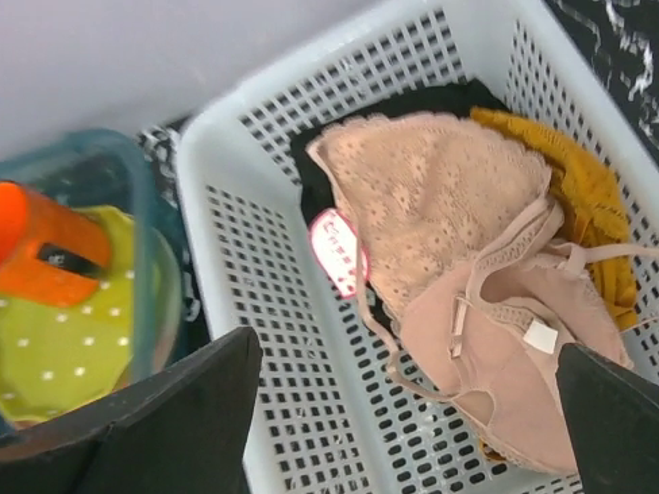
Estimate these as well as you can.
white basket position in the image ... x=282, y=308
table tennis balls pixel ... Table tennis balls not visible.
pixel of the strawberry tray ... Not in view.
pixel of the mustard garment ... x=566, y=186
